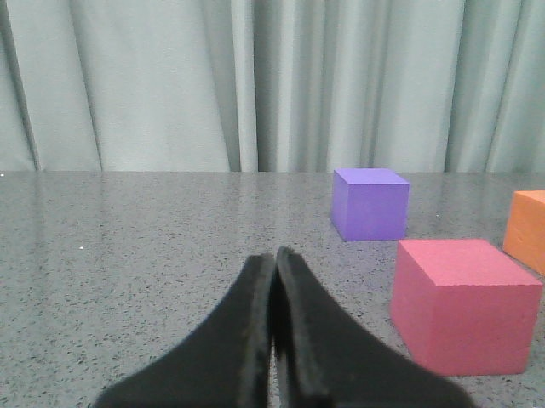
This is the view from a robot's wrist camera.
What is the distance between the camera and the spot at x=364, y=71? Approximately 645 mm.
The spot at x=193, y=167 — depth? I'd say 664 mm.
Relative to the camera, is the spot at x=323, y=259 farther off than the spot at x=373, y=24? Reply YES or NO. NO
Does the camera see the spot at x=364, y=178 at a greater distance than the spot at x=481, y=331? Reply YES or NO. YES
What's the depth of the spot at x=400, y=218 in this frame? Around 415 mm.
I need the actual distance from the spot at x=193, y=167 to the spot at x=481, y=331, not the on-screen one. They're about 507 mm apart.
